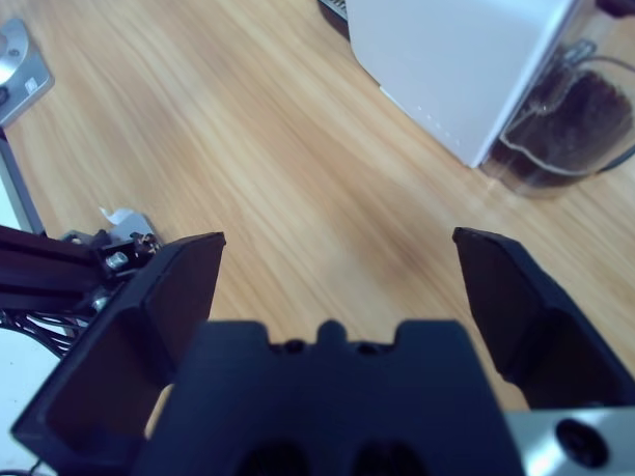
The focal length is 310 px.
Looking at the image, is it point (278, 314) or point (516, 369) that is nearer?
point (516, 369)

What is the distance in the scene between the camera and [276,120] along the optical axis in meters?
0.327

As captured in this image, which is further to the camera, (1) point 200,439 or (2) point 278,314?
(2) point 278,314

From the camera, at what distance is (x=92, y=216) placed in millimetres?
343

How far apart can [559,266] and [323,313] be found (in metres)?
0.198

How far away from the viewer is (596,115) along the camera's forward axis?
160 mm

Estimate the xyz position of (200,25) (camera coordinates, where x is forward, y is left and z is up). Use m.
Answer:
(0.383, 0.140, 0.256)

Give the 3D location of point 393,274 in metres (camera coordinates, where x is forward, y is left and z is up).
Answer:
(0.264, -0.066, -0.032)

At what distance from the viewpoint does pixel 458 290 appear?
0.250m

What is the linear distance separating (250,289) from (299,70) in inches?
9.35

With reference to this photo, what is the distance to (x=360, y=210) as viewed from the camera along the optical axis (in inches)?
11.21

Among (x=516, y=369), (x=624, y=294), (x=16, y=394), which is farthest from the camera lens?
(x=16, y=394)

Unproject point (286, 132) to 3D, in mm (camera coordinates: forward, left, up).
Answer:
(321, 31, 108)

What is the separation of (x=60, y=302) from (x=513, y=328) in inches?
12.09

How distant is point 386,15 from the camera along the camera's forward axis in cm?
23.1

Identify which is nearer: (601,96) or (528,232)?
(601,96)

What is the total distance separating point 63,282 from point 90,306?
0.117 feet

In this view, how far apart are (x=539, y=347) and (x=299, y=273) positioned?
8.64 inches

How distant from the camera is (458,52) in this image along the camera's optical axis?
0.638ft

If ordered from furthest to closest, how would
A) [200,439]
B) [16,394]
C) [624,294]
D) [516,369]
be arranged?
[16,394] > [624,294] > [516,369] > [200,439]

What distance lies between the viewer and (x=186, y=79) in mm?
366

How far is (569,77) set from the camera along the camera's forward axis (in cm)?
15.4

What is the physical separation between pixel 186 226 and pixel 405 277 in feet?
0.720
